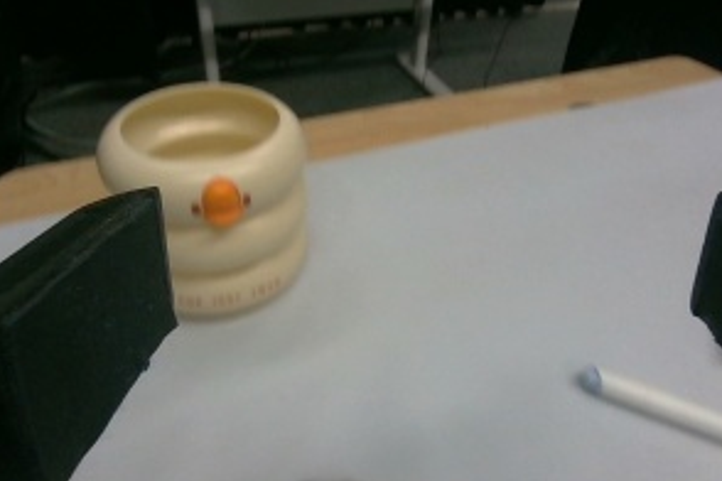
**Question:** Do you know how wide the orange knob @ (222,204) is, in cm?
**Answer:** Around 1.9 centimetres.

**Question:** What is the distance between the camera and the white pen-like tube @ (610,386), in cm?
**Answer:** Around 26.5 centimetres.

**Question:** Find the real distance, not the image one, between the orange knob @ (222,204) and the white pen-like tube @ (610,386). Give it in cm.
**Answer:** Around 20.9 centimetres.

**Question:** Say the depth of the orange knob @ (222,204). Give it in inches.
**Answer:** Around 9.4 inches.

